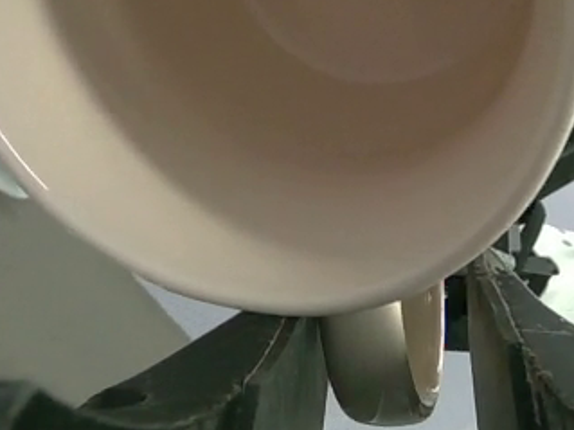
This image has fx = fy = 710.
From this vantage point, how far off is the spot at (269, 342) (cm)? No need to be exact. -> I'd say 10 centimetres.
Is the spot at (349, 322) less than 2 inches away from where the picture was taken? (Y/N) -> N
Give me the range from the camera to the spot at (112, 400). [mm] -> The depth is 75 millimetres.
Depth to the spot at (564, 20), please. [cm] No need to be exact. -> That's 8 centimetres.
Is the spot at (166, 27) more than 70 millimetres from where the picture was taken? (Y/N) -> Y
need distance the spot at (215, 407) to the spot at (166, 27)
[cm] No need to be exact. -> Looks like 8 centimetres.
